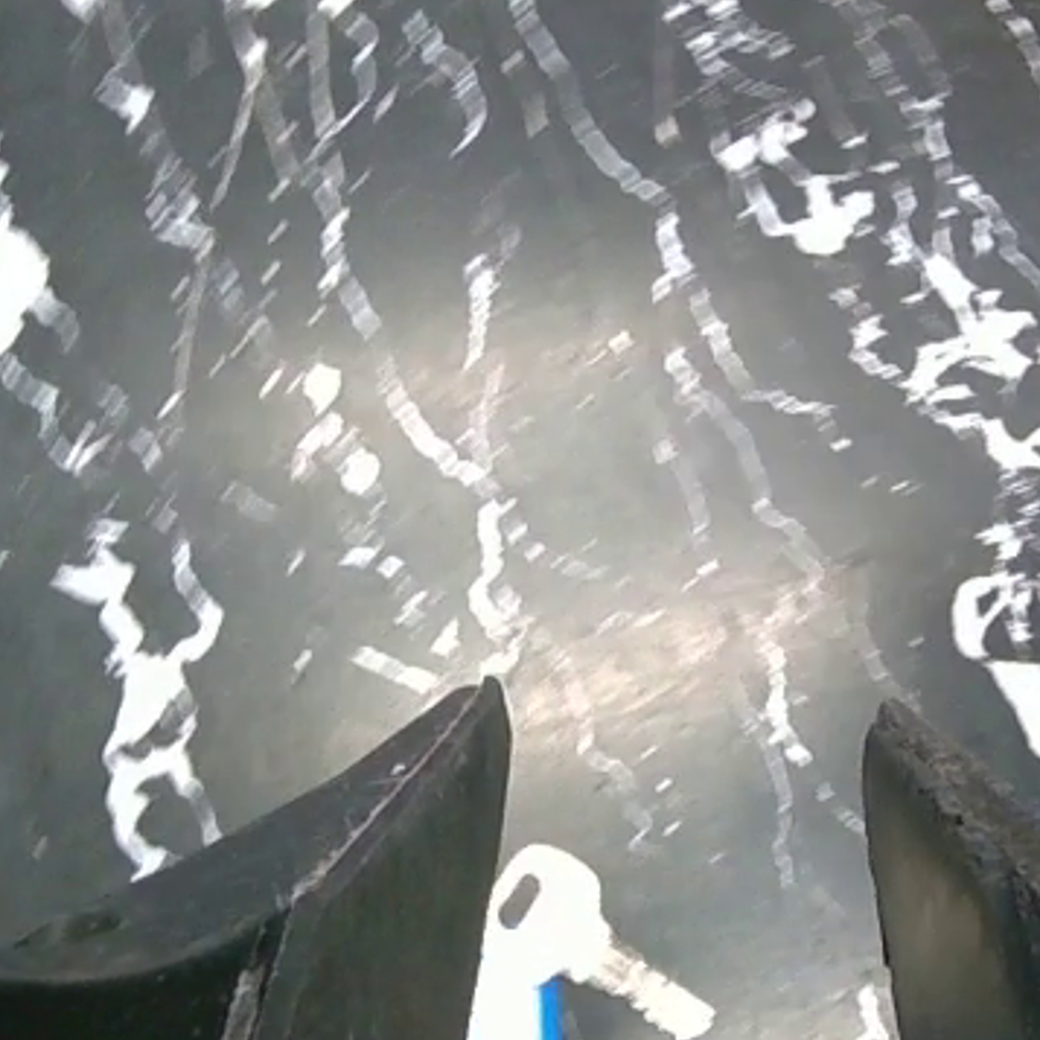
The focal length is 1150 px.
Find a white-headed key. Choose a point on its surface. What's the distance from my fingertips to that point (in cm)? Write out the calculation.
Where the fingertips would meet: at (678, 721), depth ≈ 14.9 cm
White-headed key: at (569, 924), depth ≈ 23.2 cm
Ahead = object depth - fingertip depth = 23.2 - 14.9 = 8.3 cm
Right of the fingertips ≈ -2.3 cm
Down from the fingertips ≈ 5.2 cm
Distance = √(ahead² + right² + down²) = √(8.3² + (-2.3)² + 5.2²) = 10.1 cm
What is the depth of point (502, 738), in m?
0.155
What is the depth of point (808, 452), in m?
0.278
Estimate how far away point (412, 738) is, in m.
0.123
